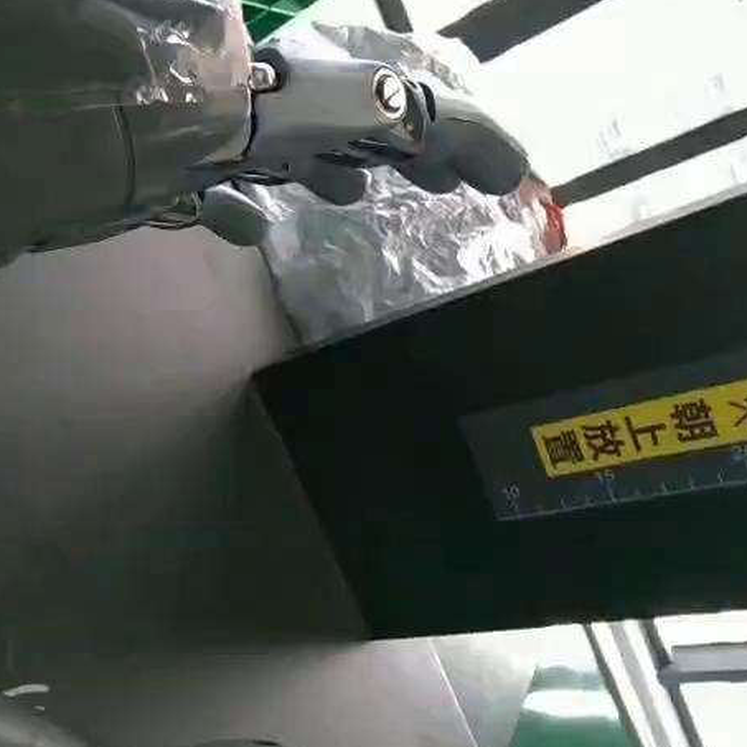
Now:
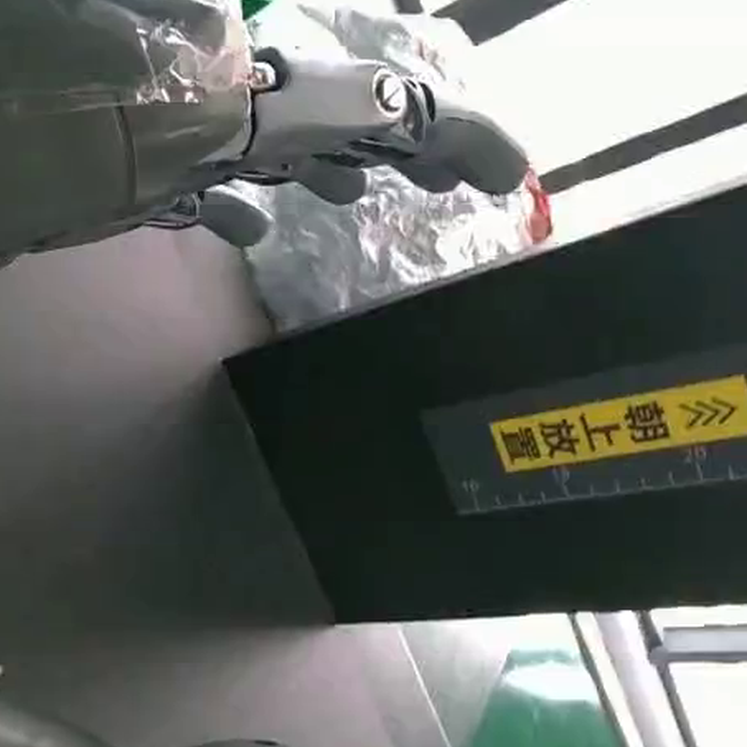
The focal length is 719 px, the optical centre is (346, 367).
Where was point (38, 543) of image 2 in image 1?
[77, 558]
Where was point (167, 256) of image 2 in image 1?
[197, 272]
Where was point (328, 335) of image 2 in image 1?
[361, 343]
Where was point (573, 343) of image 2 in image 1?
[615, 343]
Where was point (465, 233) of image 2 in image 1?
[484, 244]
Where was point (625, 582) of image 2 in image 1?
[673, 586]
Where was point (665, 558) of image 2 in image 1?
[714, 559]
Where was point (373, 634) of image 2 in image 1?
[408, 650]
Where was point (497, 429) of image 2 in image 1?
[538, 433]
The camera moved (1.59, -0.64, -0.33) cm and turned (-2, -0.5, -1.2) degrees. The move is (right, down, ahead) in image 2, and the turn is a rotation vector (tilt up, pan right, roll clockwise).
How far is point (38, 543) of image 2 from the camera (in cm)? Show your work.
Same point in image 1: (77, 558)
Lens distortion: small
Without the rotation = (77, 558) rotated by (2, 0.5, 1.2) degrees = (83, 525)
Disparity in x = 83 - 38 = 45 px
Pixels from centre = 83 - 346 = -263 px
Depth = (focal length * move right - pixels from centre * move ahead) / disparity = (719 * 1.59 - (-263) * (-0.33)) / 45 = (1143.21 - 86.79) / 45 = 1056.42 / 45 = 23.5 cm
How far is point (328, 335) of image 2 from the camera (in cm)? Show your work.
Same point in image 1: (361, 343)
Lens distortion: small
Without the rotation = (361, 343) rotated by (2, 0.5, 1.2) degrees = (368, 318)
Disparity in x = 368 - 328 = 40 px
Pixels from centre = 368 - 346 = 22 px
Depth = (focal length * move right - pixels from centre * move ahead) / disparity = (719 * 1.59 - 22 * (-0.33)) / 40 = (1143.21 - (-7.26)) / 40 = 1150.47 / 40 = 28.8 cm
